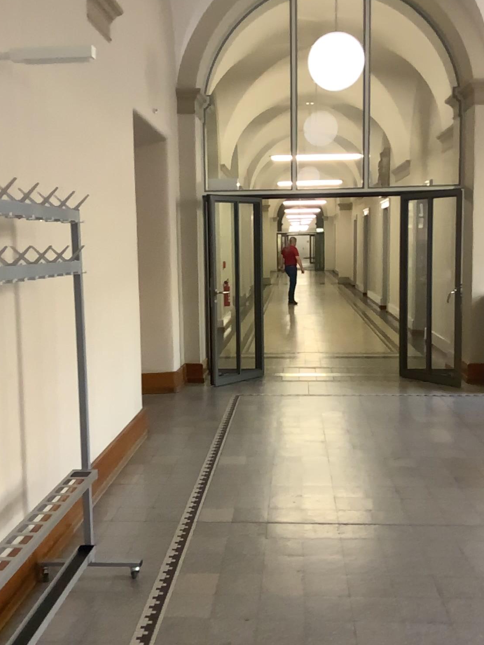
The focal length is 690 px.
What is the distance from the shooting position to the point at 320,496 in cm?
430

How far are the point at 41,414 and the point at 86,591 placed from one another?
34.4 inches

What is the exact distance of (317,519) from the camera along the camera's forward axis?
3.95 metres

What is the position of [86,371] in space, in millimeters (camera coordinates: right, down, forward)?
(-961, 307, 4331)

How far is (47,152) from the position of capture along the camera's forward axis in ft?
11.8

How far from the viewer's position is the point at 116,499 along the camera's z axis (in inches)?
169

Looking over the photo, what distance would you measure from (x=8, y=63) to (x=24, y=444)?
1707 mm

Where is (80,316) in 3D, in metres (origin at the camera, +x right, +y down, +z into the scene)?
(-0.89, -0.04, 3.82)

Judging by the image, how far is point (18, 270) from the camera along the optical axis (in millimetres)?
2515

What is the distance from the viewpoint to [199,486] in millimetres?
4495

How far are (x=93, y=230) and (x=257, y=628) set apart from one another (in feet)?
8.65

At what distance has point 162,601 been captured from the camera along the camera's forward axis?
3094 mm

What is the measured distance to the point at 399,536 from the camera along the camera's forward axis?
12.2 ft

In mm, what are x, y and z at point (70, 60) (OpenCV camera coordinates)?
(-776, -1190, 3115)

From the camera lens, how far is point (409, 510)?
4050mm
